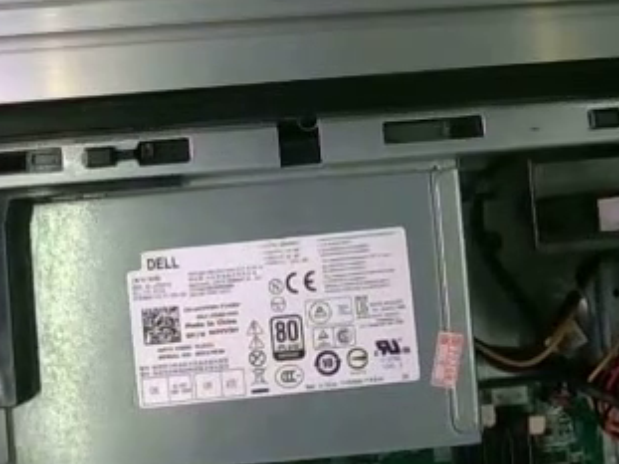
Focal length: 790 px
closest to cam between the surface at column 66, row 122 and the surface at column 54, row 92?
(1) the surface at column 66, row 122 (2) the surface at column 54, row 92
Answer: (1)
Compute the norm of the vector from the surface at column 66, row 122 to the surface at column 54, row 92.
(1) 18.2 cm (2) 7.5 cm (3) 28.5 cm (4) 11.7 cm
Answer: (1)
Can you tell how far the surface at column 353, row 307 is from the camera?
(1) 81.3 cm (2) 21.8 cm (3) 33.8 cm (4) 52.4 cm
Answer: (2)
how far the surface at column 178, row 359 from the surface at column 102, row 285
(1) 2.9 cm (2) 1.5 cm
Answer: (1)
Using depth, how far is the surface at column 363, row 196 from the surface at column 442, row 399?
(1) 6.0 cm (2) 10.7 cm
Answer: (1)
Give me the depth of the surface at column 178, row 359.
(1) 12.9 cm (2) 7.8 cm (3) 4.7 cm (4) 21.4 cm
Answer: (4)
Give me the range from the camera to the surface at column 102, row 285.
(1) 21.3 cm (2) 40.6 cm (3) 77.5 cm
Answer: (1)
